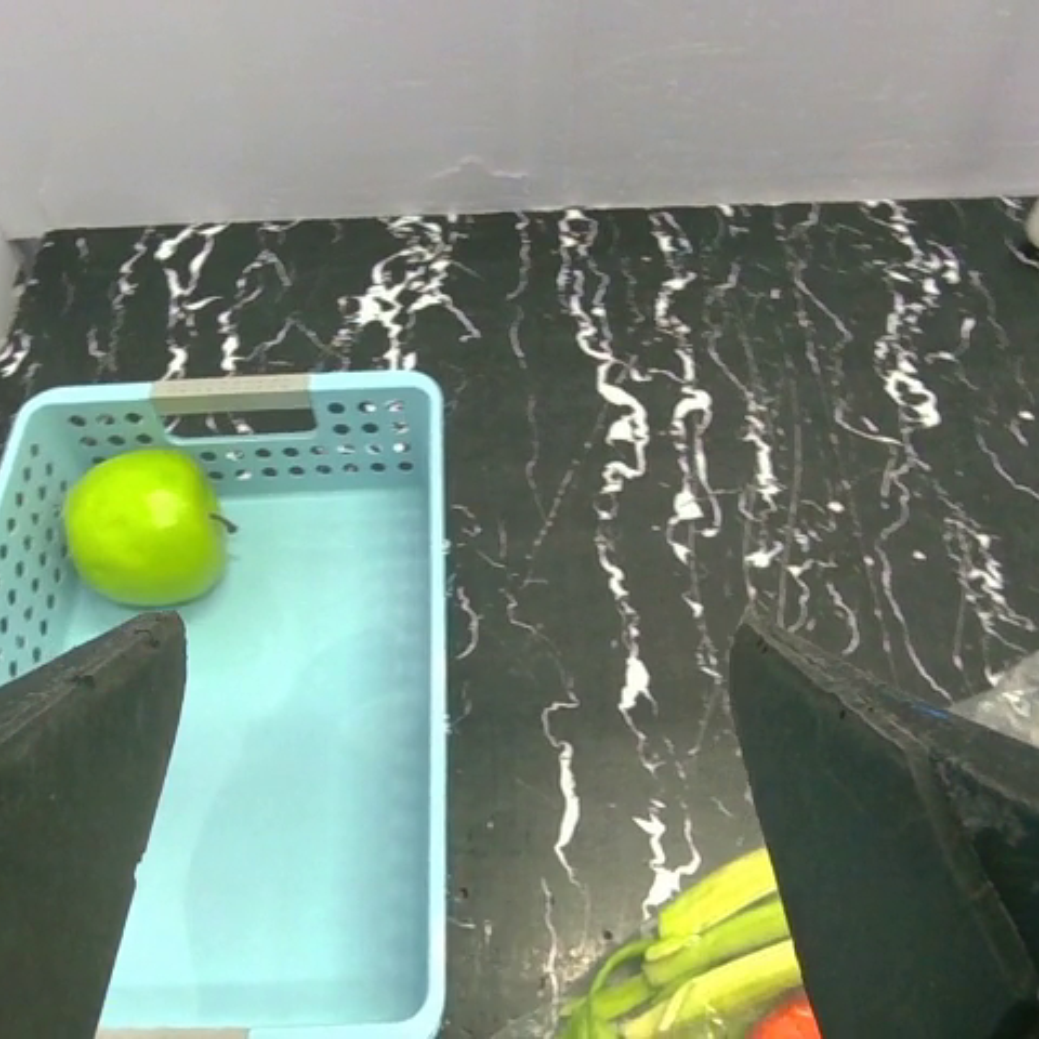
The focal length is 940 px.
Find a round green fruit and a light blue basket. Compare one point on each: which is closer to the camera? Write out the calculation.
Round green fruit: pixel (143, 529), depth ≈ 43.9 cm
Light blue basket: pixel (284, 936), depth ≈ 39.8 cm
Compare the depths: 39.8 < 43.9
Closer: light blue basket
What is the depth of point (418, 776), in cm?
43.4
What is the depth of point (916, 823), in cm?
8.8
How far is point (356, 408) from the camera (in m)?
0.47
